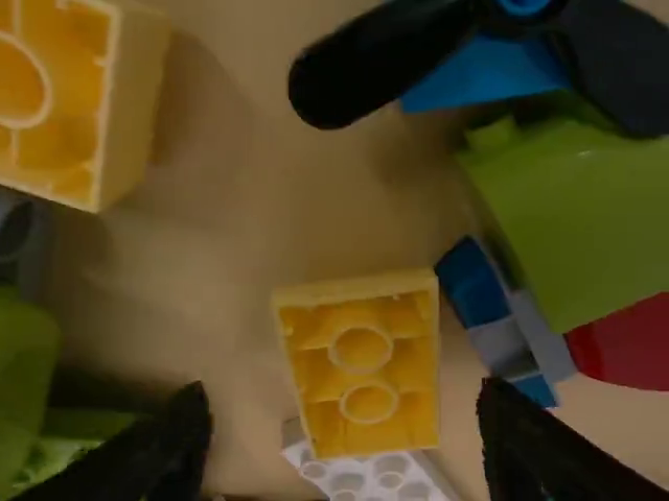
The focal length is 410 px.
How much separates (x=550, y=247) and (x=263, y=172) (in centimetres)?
6.1

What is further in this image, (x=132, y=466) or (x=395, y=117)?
(x=395, y=117)

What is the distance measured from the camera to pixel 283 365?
11.9 cm

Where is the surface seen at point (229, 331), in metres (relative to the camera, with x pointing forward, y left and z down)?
(0.113, 0.032, 0.021)

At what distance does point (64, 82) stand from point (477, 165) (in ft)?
0.24

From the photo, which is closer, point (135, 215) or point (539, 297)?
point (539, 297)

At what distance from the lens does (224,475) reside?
14.3 cm

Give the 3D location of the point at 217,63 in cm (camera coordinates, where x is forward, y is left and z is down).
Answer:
(8.2, 2.5, -3.9)

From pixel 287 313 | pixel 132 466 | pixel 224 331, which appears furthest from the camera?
pixel 224 331

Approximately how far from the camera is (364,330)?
0.09 metres

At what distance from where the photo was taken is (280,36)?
0.08 m

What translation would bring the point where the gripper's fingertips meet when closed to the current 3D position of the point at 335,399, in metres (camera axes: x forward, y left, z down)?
(0.005, 0.003, 0.001)

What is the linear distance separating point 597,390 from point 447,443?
50mm

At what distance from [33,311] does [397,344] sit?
0.08 m

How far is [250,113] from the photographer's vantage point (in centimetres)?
8.6

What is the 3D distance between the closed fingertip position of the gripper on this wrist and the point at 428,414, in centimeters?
2.2

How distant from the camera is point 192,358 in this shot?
0.12 metres

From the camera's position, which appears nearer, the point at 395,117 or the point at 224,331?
the point at 395,117

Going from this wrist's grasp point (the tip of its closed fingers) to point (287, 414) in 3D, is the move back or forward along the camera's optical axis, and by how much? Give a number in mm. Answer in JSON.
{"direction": "forward", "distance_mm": 34}

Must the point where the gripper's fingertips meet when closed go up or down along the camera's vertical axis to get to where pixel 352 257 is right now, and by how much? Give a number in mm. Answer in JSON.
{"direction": "up", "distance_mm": 34}

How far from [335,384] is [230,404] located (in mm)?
47

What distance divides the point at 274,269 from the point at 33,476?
0.279ft

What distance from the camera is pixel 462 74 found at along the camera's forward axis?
64 mm

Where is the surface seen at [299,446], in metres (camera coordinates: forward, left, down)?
(0.122, 0.013, 0.058)

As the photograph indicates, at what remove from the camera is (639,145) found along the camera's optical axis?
0.07m

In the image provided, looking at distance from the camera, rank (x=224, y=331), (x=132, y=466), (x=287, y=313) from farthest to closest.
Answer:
(x=224, y=331) > (x=287, y=313) > (x=132, y=466)

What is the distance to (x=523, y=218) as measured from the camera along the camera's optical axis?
2.88 inches
